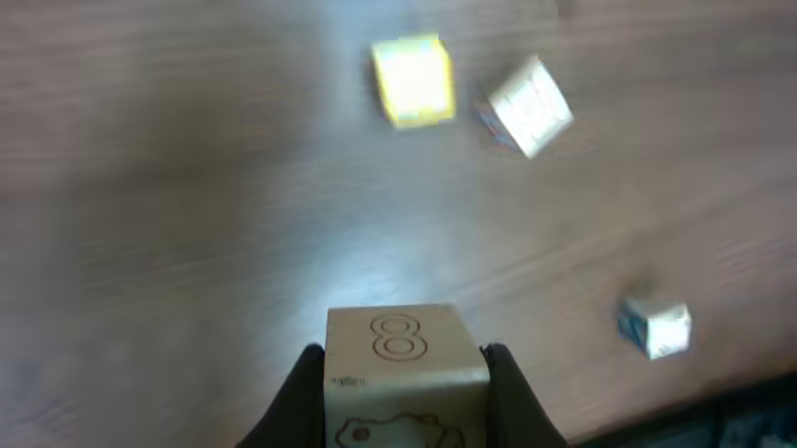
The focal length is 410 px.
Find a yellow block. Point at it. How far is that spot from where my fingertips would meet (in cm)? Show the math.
Where the fingertips would meet: at (395, 368), depth ≈ 9.5 cm
Yellow block: at (411, 57), depth ≈ 17.2 cm
Ahead = object depth - fingertip depth = 17.2 - 9.5 = 7.7 cm
Right of the fingertips ≈ 0.6 cm
Down from the fingertips ≈ -10.5 cm
Distance = √(ahead² + right² + down²) = √(7.7² + 0.6² + (-10.5)²) = 13.0 cm
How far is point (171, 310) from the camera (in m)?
0.22
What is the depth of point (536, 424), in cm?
6.2
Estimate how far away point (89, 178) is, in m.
0.19
